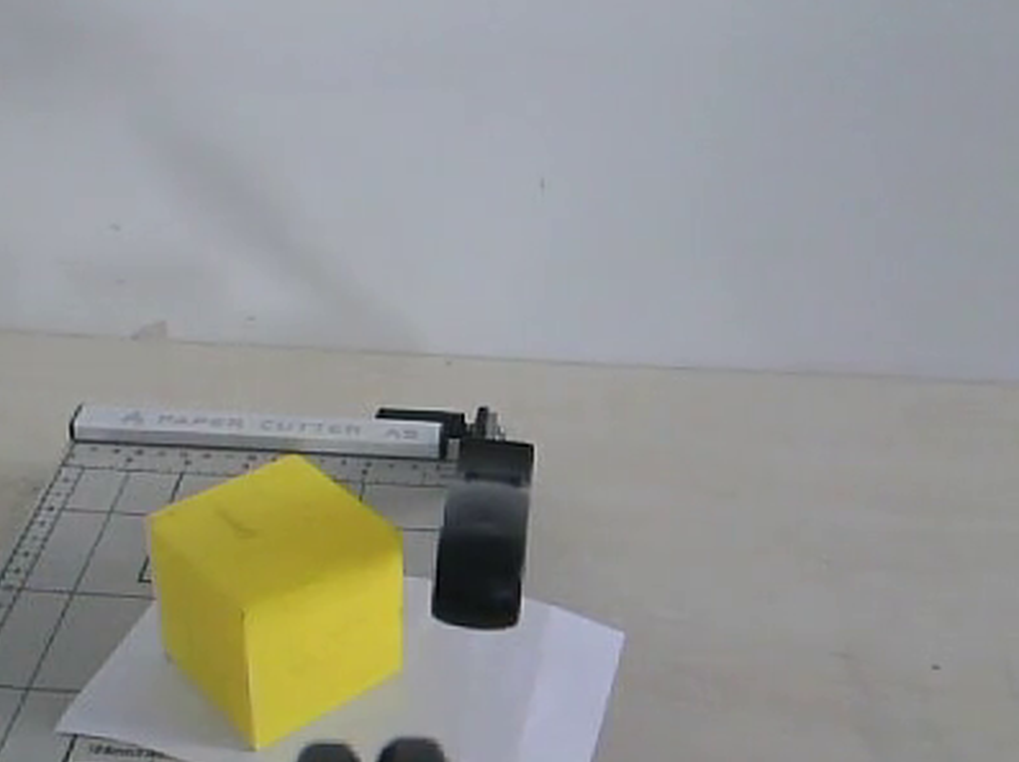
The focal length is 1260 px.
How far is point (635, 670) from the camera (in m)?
0.496
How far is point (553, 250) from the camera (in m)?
0.657
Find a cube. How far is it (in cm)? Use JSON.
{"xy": [281, 596], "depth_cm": 39.1}
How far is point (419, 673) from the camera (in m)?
0.443
